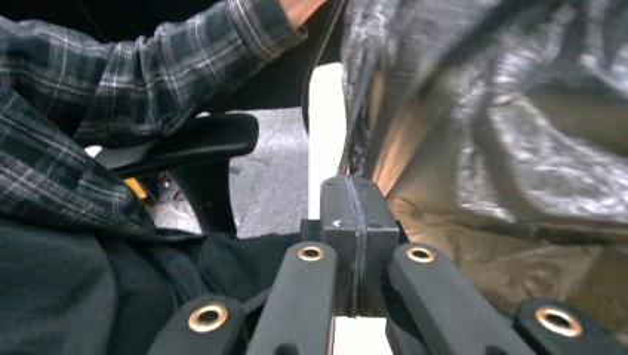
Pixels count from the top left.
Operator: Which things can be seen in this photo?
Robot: There is a person's arm in a plaid shirt, a black chair armrest, a grey floor, a shiny wrinkled bag and a black gripper.
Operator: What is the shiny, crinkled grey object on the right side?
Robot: Bag
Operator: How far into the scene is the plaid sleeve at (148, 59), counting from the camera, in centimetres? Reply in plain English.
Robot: Somewhere near 38.3cm.
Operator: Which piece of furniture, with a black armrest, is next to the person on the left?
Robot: Chair
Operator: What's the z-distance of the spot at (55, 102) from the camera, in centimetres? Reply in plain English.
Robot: About 34.7cm.
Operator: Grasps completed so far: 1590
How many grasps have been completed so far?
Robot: So far, 1590 grasps have been completed.
